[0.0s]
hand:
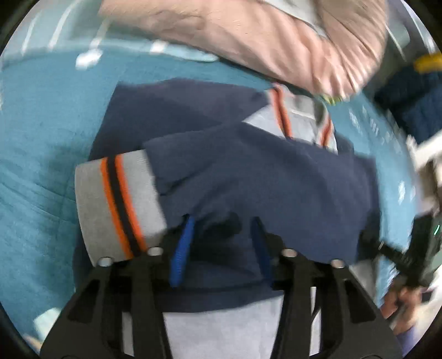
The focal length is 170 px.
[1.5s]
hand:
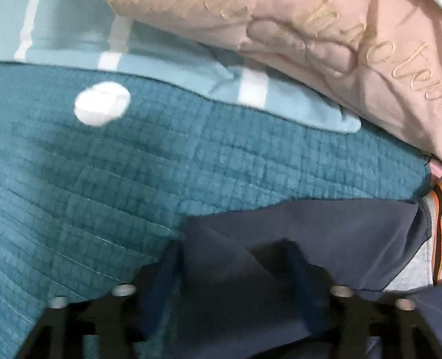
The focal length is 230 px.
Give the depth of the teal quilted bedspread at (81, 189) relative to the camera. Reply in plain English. Looks like 12.3 centimeters.
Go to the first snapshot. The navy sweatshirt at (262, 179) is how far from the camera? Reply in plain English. I'd say 13.4 centimeters.
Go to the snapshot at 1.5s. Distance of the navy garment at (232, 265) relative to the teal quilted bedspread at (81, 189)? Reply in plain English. Around 9.8 centimeters, point to point.
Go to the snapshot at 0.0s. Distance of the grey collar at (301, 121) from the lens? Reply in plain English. It's roughly 18.8 centimeters from the lens.
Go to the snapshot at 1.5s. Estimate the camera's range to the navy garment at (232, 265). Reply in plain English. Roughly 10.9 centimeters from the viewpoint.
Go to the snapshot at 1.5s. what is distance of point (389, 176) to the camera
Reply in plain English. Looks like 14.7 centimeters.
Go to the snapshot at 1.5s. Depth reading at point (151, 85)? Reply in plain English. About 14.8 centimeters from the camera.
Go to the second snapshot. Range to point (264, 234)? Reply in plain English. 12.5 centimeters.
